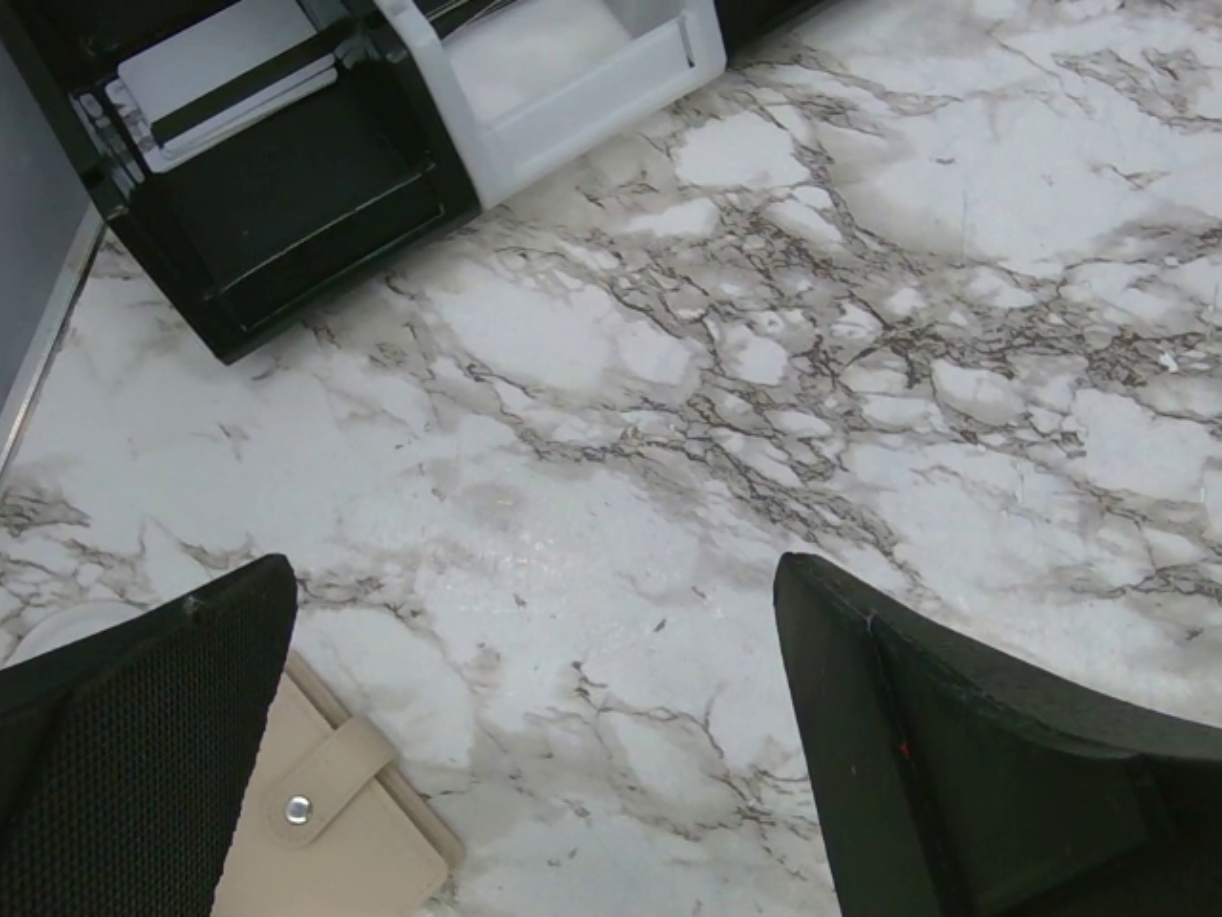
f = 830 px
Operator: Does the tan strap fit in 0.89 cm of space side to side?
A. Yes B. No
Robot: B.
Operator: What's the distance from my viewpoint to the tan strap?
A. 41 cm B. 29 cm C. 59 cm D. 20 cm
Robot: B.
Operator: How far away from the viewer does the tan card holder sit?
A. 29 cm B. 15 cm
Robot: A.
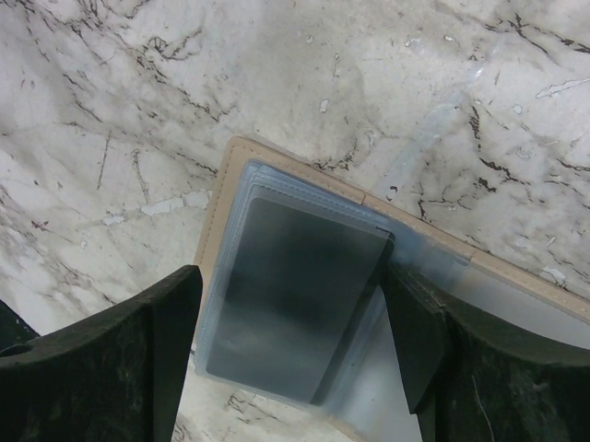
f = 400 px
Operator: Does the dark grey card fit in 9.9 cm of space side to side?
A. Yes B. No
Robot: A.
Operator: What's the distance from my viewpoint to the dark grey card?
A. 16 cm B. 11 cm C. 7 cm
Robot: A.
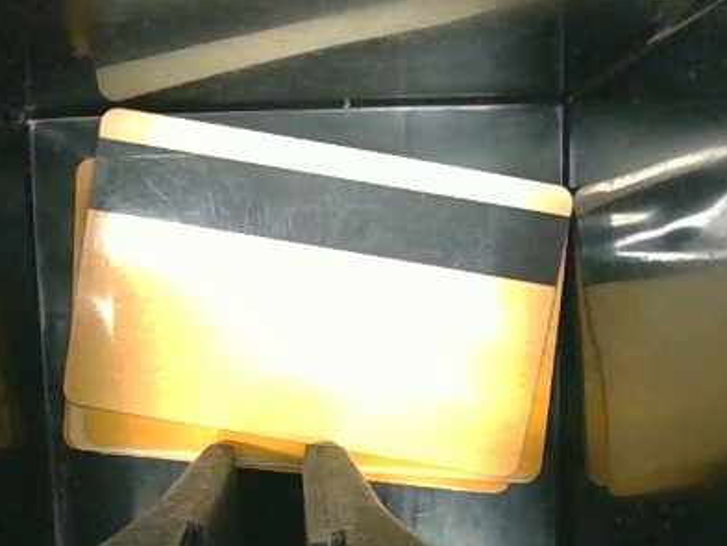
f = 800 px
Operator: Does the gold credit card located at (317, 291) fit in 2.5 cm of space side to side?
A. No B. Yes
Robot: A.
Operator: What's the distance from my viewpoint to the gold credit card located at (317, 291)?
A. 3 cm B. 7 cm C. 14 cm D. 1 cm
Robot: C.
